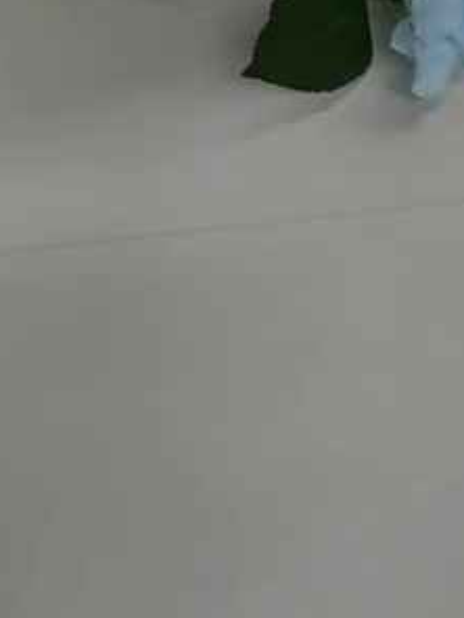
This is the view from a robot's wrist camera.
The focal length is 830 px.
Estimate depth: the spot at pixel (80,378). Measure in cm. 42.7 centimetres.
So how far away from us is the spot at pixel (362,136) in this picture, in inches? 18.1 inches.
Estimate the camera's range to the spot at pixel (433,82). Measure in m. 0.449 metres.
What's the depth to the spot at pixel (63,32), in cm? 48.4 centimetres.
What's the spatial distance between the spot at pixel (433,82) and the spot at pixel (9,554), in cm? 32.9 centimetres.
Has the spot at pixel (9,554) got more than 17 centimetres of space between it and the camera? Yes.
